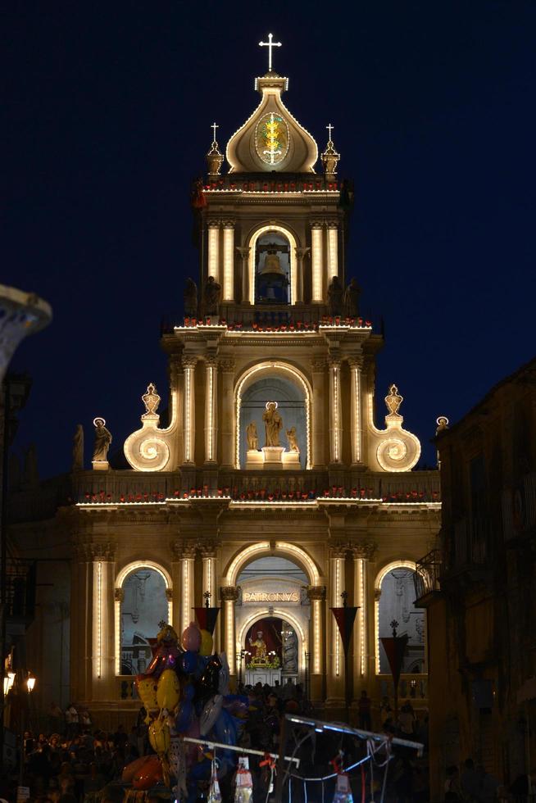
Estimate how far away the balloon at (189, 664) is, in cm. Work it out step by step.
Endpoints: (189, 651), (189, 674)
Real size ≈ 34.9 cm
Apparent size = 674 − 651 = 23 px
Focal length ≈ 1480 px
Distance = focal length × real size / apparent size = 1480 × 34.9 / 23 = 2245.7 cm
